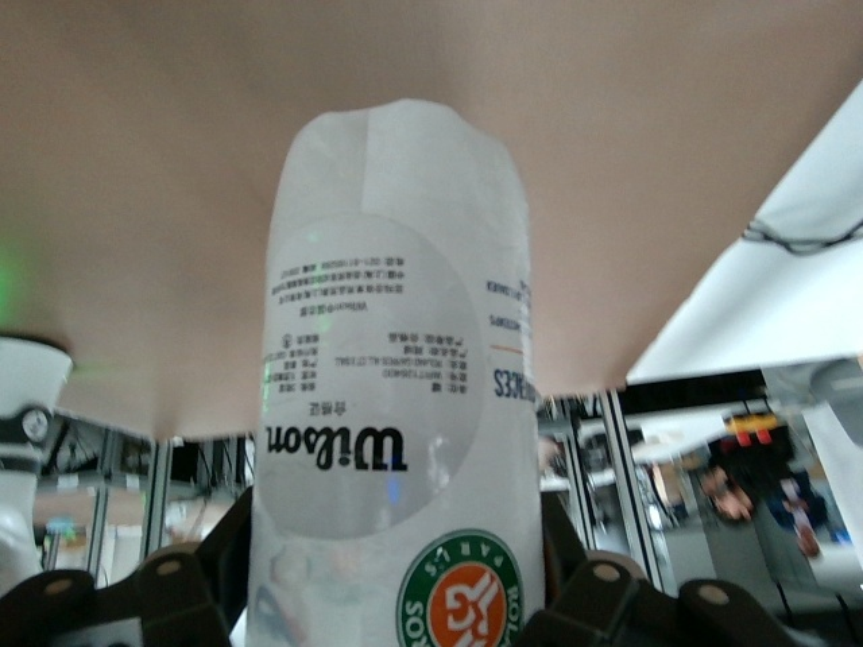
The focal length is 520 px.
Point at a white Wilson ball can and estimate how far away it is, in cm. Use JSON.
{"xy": [397, 531], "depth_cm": 10.7}
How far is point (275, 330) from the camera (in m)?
0.129
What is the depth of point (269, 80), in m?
0.369
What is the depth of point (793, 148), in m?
0.497
